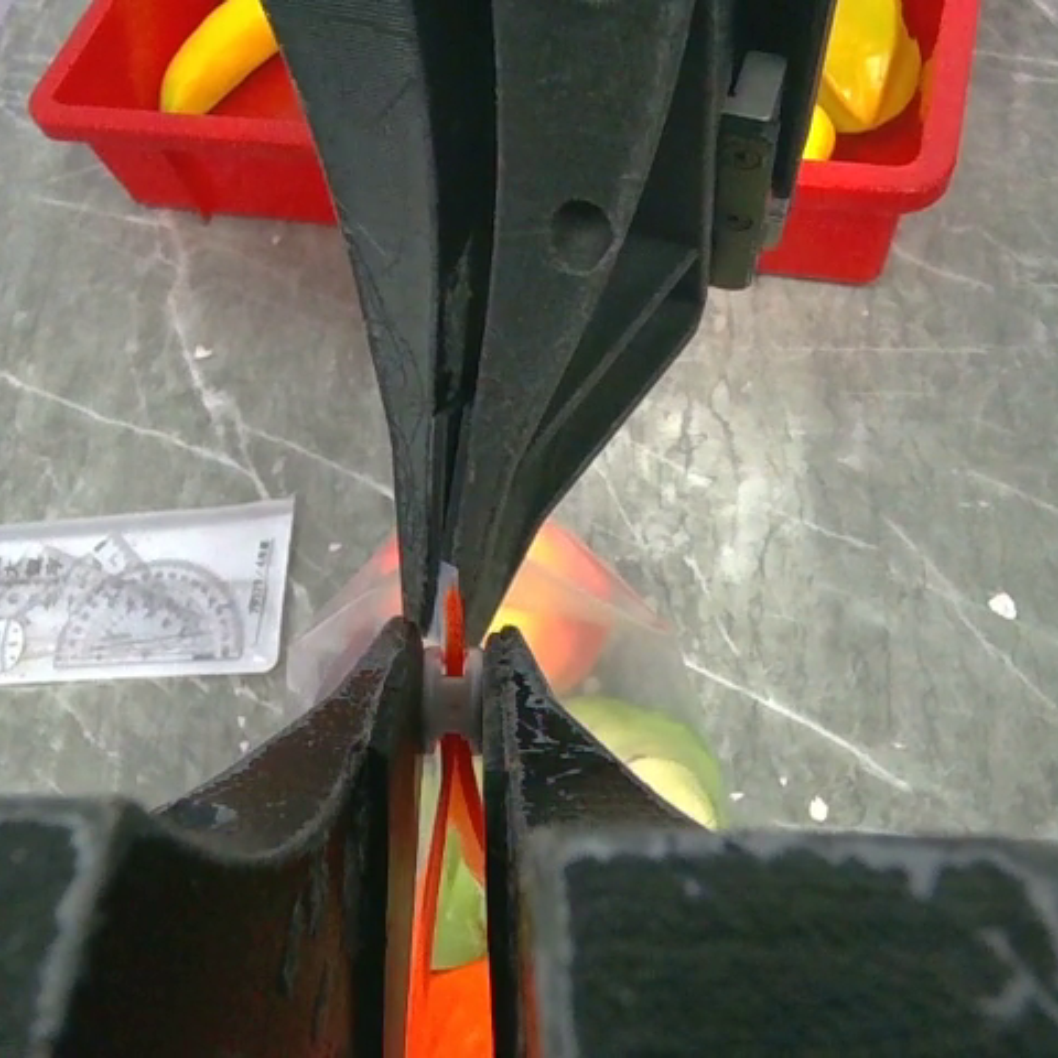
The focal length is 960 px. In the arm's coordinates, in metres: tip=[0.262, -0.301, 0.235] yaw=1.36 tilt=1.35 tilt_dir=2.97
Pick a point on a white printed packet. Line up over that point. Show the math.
White printed packet: pixel (126, 596)
Going straight down, the gripper lands at: (610, 853)
Error right in the image: about -0.212 m
Error up in the image: about 0.114 m
Image right, in the arm's axes = (cos(yaw), sin(yaw)) = (cos(1.36), sin(1.36)) = (0.209, 0.978)
Image up, in the arm's axes = (-sin(yaw), cos(yaw)) = (-0.978, 0.209)
Move = error right * image right + error up * image up = -0.212 * (0.209, 0.978) + 0.114 * (-0.978, 0.209) = (-0.156, -0.184) m
Goal = tip + move = (0.262, -0.301) + (-0.156, -0.184) = (0.106, -0.485) m
Distance to move = sqrt((-0.156)^2 + (-0.184)^2) = 0.241 m
Lined up to begin with (within 0.02 m)? 0.241 >= 0.02, so no
